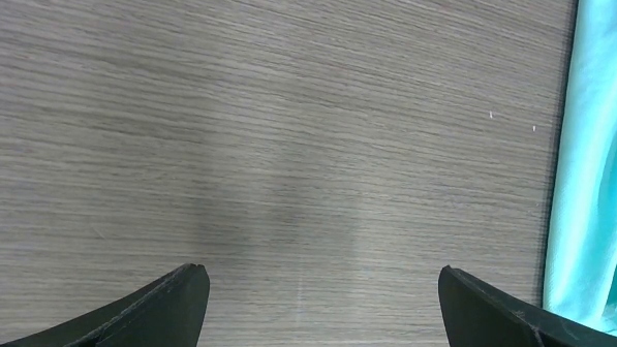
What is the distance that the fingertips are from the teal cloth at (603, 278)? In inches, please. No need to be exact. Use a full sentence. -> The distance separating the teal cloth at (603, 278) from the fingertips is 9in.
